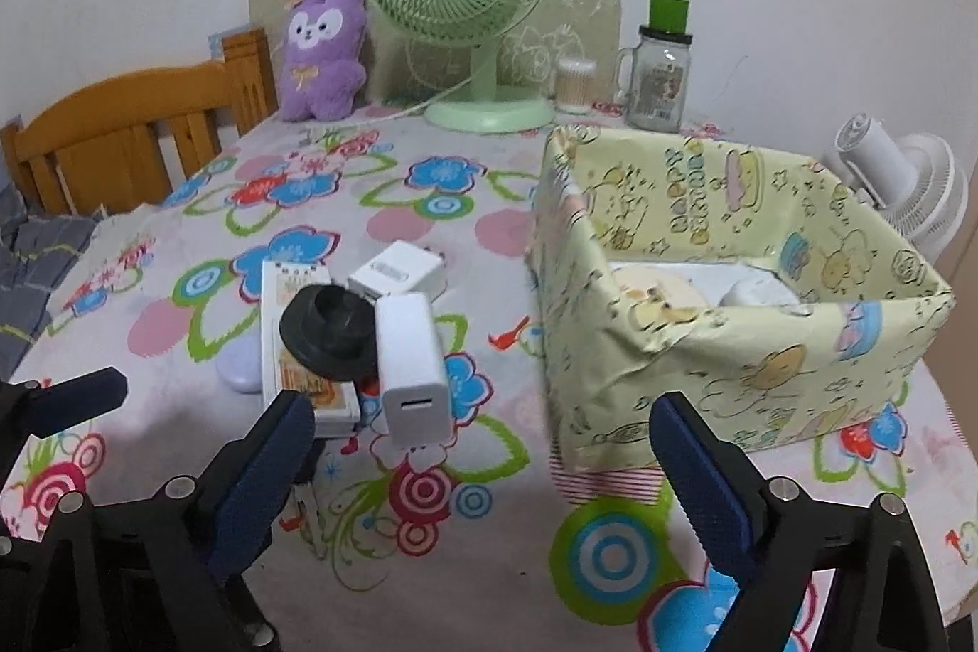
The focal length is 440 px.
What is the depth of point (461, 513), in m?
0.161
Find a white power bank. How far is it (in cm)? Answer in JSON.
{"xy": [411, 363], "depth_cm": 17.0}
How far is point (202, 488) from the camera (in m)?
0.063
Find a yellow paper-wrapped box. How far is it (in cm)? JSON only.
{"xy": [770, 376], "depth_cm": 11.9}
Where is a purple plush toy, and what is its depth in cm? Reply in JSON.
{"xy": [320, 81], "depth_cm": 53.2}
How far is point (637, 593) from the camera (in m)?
0.128
